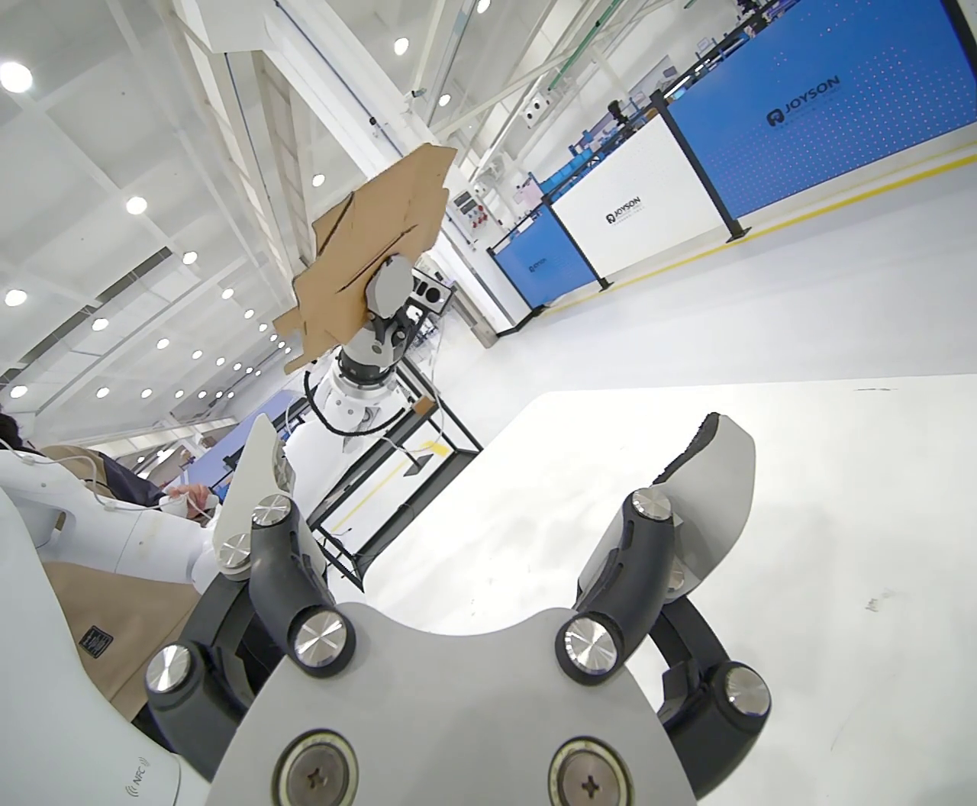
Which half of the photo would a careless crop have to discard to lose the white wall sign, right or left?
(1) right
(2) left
1
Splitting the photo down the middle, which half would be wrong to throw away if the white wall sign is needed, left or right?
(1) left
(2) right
2
